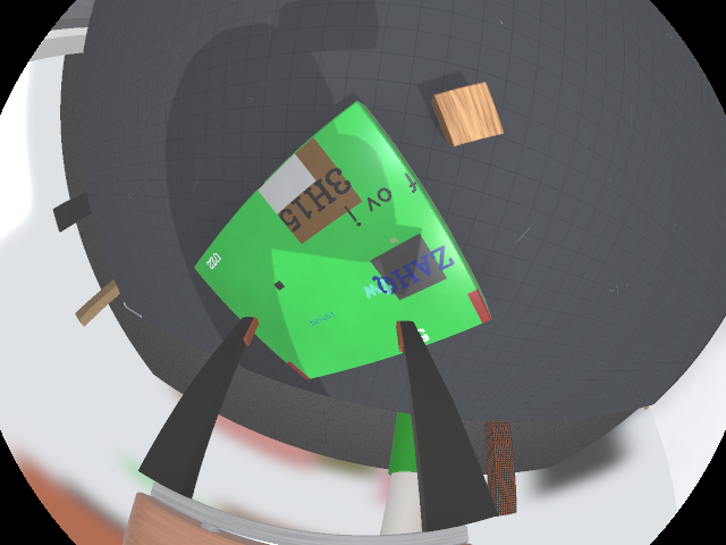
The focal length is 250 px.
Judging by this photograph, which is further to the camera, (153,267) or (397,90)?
(153,267)

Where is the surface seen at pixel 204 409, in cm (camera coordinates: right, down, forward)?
(-6.0, 5.1, 6.9)

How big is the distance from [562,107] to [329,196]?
132 mm

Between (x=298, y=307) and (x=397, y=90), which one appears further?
(x=298, y=307)

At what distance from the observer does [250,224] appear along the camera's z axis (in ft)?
0.413

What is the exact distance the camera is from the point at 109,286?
104.1 cm

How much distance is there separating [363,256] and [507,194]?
0.274 feet

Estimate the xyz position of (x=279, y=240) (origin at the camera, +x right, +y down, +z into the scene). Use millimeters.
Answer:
(-45, -18, 128)

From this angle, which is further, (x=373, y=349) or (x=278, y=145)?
(x=373, y=349)

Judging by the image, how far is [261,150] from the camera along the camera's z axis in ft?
0.400

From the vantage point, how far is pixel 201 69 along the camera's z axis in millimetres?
95

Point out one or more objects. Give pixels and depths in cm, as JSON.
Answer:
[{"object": "cube", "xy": [466, 114], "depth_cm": 7.7}, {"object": "box", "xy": [343, 254], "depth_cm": 12.5}]

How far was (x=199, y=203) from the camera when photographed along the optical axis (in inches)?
5.86

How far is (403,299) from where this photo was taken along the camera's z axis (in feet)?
0.434

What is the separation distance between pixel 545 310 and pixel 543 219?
6.9 centimetres

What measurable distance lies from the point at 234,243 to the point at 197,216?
57 millimetres

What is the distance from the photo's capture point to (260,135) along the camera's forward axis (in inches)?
4.62

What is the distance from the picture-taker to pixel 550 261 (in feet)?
0.399
